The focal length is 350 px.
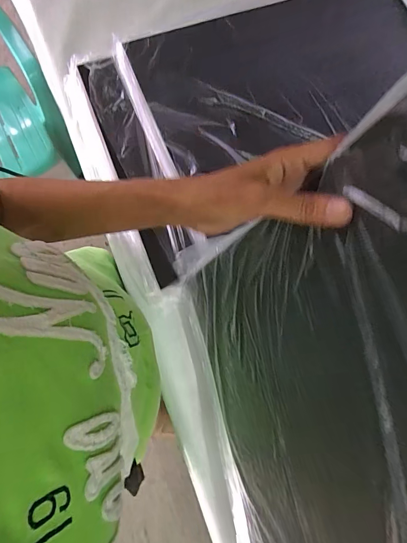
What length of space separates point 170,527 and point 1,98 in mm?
1624

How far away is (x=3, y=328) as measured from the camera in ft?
0.60

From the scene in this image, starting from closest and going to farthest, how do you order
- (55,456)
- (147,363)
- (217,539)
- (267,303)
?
(55,456) < (267,303) < (147,363) < (217,539)

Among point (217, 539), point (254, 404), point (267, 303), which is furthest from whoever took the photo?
point (217, 539)

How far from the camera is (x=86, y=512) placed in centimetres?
21.7

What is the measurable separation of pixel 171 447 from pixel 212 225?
1260 millimetres

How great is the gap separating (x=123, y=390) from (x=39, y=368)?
102 mm

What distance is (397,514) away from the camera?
233 mm

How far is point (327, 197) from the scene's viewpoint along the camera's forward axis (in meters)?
0.23

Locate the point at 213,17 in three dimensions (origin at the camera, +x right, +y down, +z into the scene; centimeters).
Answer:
(1.7, -43.6, 52.6)

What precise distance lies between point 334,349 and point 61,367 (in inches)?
7.34

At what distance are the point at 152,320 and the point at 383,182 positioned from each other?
0.37 meters

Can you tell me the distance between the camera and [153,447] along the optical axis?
1.35 m

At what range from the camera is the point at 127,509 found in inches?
53.31

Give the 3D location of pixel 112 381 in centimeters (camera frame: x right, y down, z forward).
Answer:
(-6.9, 7.7, 26.9)

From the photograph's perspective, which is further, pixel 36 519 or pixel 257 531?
pixel 257 531

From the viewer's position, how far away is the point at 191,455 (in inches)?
19.32

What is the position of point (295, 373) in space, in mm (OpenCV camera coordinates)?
(69, 75, 305)

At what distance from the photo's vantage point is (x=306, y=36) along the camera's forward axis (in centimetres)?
59.7

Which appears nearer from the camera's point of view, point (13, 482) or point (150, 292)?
point (13, 482)

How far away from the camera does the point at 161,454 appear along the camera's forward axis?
1.36 m

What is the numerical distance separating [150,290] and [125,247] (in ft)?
0.23
